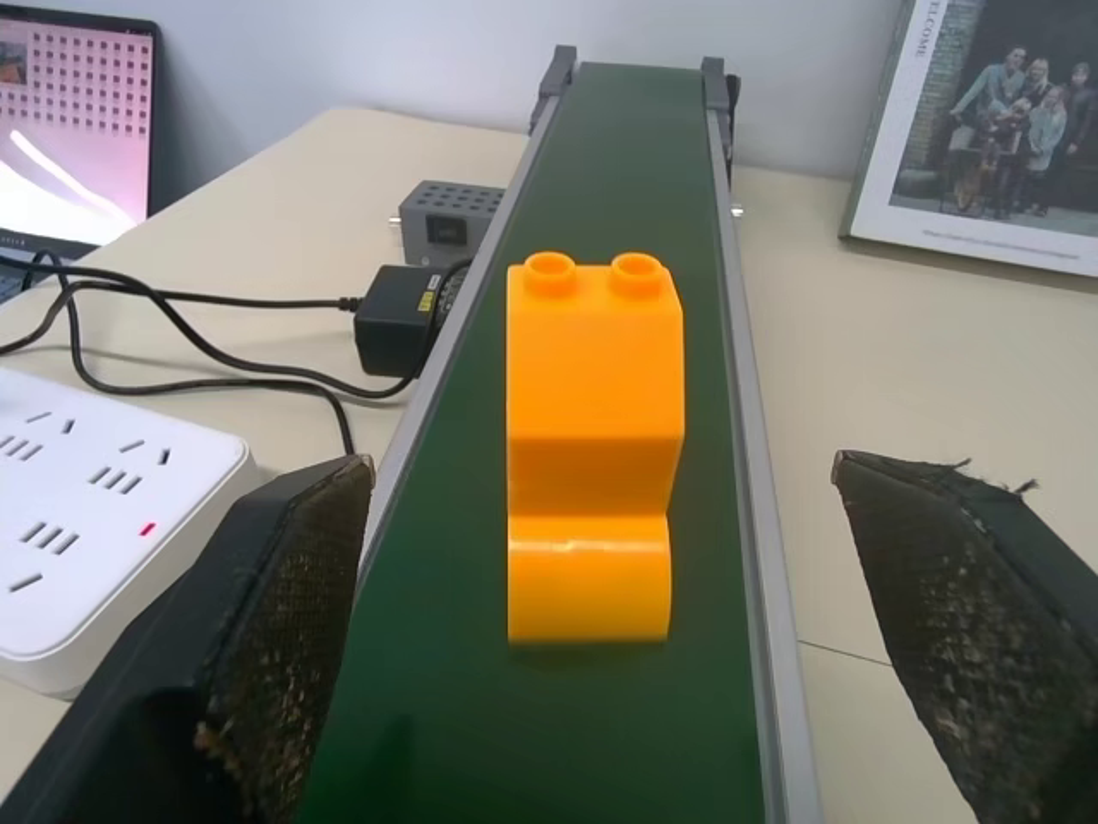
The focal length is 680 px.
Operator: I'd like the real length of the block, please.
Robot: around 6.7 centimeters
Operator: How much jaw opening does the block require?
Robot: around 2.8 centimeters
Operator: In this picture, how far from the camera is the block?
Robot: around 10.8 centimeters
